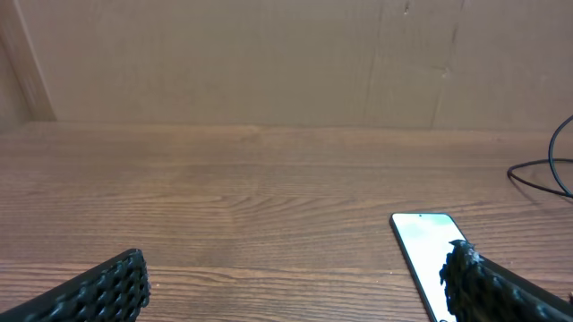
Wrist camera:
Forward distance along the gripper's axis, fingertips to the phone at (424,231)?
198 mm.
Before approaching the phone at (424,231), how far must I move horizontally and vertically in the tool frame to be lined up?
Right 160 mm / down 150 mm.
